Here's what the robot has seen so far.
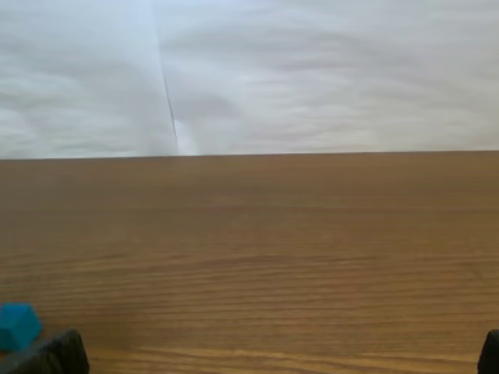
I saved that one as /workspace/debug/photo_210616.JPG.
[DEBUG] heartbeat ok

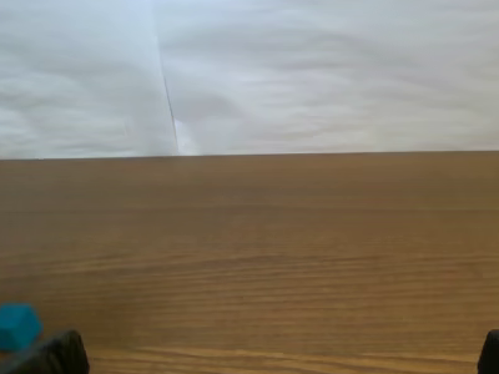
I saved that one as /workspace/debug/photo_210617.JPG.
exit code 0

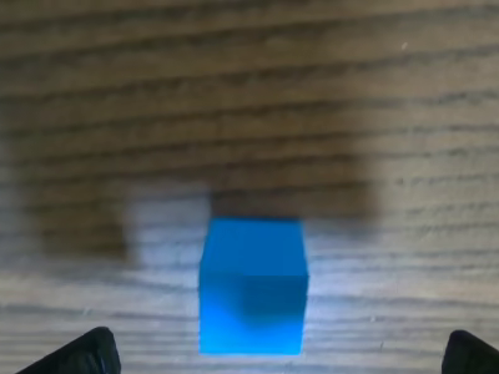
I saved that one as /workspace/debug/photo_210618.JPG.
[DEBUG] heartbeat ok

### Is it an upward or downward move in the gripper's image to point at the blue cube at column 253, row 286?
Up.

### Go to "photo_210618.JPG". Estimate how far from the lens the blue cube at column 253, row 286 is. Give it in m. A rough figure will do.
0.10 m.

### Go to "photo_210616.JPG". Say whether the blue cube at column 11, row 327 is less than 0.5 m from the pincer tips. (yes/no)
Yes.

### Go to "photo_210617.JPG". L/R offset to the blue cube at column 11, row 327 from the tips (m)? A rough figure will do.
Left 0.22 m.

